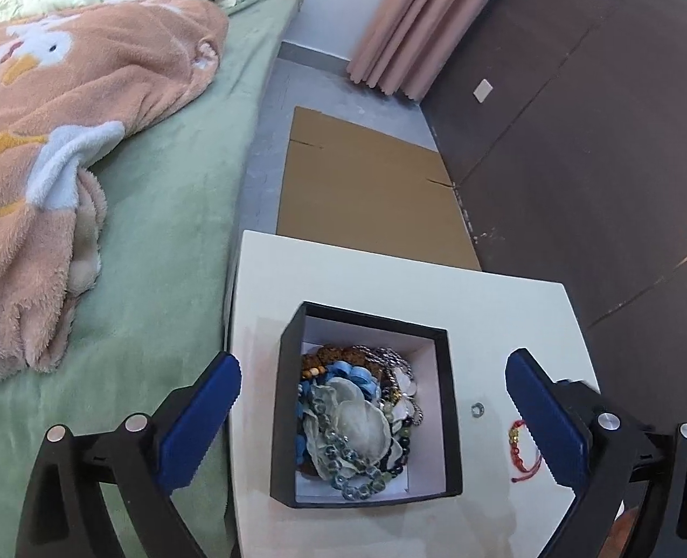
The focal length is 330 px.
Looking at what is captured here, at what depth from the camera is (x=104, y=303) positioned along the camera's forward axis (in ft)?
0.643

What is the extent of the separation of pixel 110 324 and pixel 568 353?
0.489 meters

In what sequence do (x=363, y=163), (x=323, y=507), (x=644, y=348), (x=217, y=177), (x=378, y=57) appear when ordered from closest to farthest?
(x=323, y=507) → (x=217, y=177) → (x=644, y=348) → (x=363, y=163) → (x=378, y=57)

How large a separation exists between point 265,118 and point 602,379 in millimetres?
1334

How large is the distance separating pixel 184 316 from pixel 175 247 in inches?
2.35

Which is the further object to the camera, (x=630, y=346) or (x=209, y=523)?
(x=630, y=346)

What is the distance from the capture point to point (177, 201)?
26.4cm

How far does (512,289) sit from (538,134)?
32.09 inches

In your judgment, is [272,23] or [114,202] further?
[272,23]

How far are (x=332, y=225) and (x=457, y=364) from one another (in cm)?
70.5

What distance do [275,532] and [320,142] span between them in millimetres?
1168

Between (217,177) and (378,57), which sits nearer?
(217,177)

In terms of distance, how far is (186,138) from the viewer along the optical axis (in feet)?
1.009

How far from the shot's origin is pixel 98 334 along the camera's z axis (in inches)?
7.27

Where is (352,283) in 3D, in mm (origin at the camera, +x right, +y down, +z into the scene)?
(8, 3, 290)

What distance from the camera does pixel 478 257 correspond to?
3.643ft

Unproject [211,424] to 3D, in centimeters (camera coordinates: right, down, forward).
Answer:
(-3.9, 4.3, 8.6)

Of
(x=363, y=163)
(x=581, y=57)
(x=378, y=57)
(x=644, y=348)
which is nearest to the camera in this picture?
(x=644, y=348)

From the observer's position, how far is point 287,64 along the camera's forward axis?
1.374 m

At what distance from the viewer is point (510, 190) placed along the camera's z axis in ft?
3.243

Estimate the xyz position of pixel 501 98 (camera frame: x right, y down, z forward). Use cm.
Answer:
(60.3, -70.0, 104.0)

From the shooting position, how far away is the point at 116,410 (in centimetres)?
16.6

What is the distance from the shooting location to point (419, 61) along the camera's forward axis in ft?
4.449
